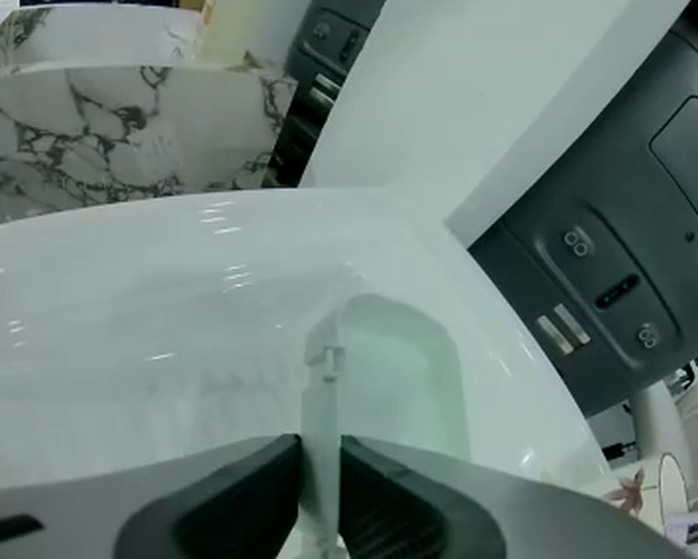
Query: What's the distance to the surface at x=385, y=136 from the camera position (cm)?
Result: About 31.9 centimetres.
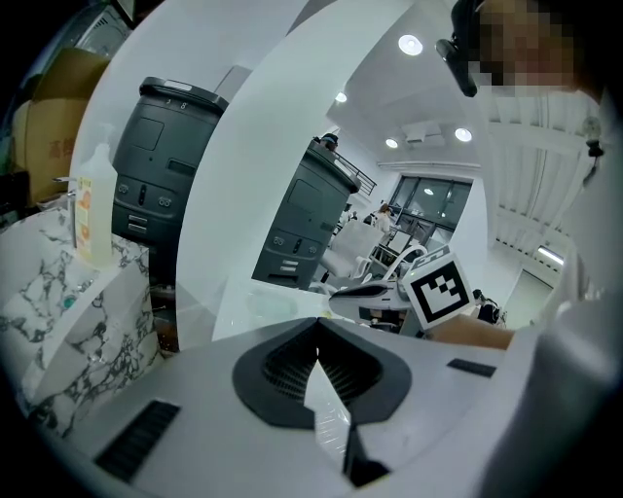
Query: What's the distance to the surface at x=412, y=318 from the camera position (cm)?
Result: About 14.8 centimetres.
